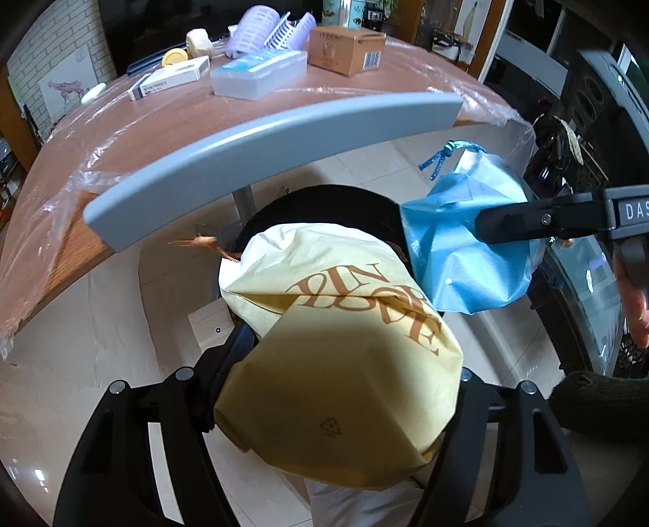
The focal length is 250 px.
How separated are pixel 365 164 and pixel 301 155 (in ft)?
3.999

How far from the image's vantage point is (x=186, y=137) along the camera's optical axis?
13.9cm

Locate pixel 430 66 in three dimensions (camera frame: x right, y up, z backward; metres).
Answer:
(0.159, 0.291, -0.252)

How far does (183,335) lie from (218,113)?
0.853 metres

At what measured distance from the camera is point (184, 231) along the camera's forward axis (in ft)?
3.202

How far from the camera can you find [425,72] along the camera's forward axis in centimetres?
23.1

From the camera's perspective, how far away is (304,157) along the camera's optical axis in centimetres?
14.4

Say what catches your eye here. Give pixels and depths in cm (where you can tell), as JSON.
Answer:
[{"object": "cardboard box", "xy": [345, 48]}, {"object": "clear plastic case", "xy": [259, 75]}, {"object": "black bag", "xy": [324, 202], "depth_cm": 30.3}, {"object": "blue bag", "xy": [458, 251], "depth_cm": 10.6}]

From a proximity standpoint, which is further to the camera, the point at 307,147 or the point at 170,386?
the point at 307,147

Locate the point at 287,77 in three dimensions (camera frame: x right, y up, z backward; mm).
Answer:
(-31, 168, -176)

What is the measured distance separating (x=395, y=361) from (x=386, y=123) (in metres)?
0.158

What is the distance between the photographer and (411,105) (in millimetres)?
147

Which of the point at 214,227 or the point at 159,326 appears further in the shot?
the point at 214,227

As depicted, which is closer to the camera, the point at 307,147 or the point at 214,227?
the point at 307,147

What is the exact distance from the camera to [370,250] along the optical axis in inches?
3.90

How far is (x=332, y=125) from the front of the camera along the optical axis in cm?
13.3

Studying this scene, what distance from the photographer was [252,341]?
97mm

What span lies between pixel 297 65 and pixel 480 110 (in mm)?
201
